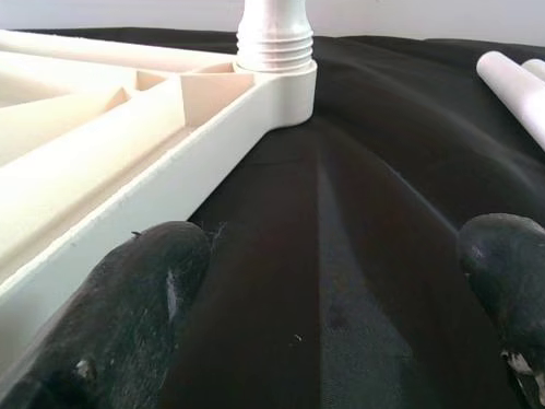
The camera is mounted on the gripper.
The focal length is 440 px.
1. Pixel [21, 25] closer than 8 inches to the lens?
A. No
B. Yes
A
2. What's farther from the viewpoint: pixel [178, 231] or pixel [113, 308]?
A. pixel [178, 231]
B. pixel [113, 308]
A
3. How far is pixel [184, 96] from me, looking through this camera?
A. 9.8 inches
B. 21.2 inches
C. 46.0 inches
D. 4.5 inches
A
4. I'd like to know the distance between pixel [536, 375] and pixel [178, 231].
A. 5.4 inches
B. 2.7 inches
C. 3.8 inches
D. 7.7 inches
B
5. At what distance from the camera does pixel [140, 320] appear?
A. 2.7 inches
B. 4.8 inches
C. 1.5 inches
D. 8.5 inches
A
